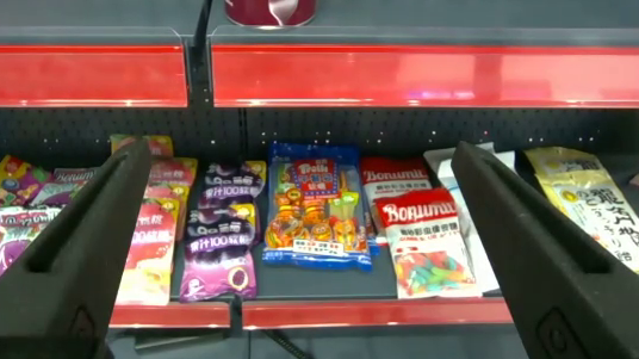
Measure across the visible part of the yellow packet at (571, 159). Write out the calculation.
True size: about 12.4 cm
Edge pixels: (531, 161), (598, 158)
Size in the image = sqrt((598 - 531)^2 + (161 - 158)^2) = 67 px
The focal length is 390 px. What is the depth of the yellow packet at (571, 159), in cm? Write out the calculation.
Distance = focal length * true size / size in the image = 390 * 12.4 / 67 = 72.2 cm
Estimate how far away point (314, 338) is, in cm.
91.6
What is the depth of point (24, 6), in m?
0.292
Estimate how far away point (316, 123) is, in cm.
71.3
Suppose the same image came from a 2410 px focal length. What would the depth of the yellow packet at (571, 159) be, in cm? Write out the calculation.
Distance = focal length * true size / size in the image = 2410 * 12.4 / 67 = 446.0 cm
